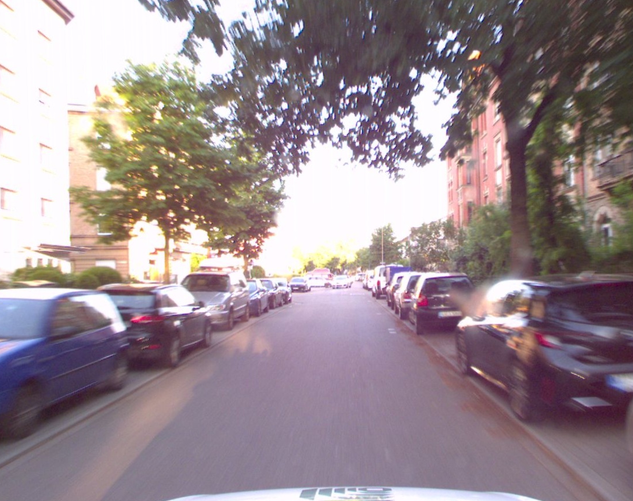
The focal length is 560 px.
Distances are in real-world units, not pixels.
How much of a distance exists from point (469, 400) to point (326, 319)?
12.1 m

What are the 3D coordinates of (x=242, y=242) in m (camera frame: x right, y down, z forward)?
(-4.10, -0.39, 32.24)

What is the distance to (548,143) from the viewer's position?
14393mm

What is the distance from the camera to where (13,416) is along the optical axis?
18.2ft

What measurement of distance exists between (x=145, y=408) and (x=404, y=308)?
38.6ft

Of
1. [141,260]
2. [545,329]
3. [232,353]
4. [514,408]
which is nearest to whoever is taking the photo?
[545,329]

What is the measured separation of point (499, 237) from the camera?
1621 centimetres

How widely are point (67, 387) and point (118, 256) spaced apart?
138ft

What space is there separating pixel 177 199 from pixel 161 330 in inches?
389

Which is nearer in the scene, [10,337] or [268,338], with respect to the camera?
[10,337]

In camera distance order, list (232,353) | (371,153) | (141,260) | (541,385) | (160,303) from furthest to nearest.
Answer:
1. (141,260)
2. (371,153)
3. (232,353)
4. (160,303)
5. (541,385)

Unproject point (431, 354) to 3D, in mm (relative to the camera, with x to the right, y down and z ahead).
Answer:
(2196, 1935, 10477)

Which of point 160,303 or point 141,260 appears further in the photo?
point 141,260

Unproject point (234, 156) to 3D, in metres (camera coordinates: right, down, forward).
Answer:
(-2.53, -2.88, 17.93)

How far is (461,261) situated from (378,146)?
52.5ft

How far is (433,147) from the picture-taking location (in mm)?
14063

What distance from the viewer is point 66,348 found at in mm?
6537

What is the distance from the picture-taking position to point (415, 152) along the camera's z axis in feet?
46.2

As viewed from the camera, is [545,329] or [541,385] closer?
[541,385]

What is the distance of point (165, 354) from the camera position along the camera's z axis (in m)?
9.52

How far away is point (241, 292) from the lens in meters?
17.2

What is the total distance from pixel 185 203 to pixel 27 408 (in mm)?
14303

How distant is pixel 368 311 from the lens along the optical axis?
22.5 m
